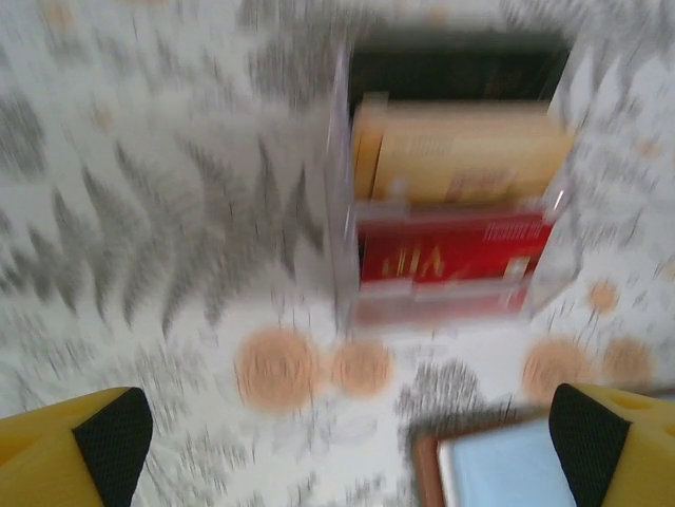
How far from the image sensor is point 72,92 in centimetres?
21.5

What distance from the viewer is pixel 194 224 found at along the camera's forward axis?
20.9 cm

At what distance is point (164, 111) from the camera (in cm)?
22.0

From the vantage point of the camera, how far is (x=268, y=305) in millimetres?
205

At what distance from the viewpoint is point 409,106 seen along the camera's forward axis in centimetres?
16.3

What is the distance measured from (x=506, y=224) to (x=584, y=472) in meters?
0.113

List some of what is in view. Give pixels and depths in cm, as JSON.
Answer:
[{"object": "small black box", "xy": [454, 74], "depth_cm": 16.3}]

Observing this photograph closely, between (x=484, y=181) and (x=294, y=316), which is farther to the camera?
(x=294, y=316)

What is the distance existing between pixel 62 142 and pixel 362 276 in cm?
17.0

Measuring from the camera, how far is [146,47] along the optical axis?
0.742ft

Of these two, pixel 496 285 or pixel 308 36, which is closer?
pixel 496 285

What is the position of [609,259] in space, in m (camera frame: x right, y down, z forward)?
(0.155, 0.003, 0.235)

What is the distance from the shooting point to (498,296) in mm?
190

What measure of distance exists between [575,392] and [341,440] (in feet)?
0.449

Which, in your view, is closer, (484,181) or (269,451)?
(484,181)

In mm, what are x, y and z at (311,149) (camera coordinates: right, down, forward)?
(-16, -57, 226)

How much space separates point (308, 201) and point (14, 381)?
160mm

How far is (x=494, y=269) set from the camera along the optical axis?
7.07 inches
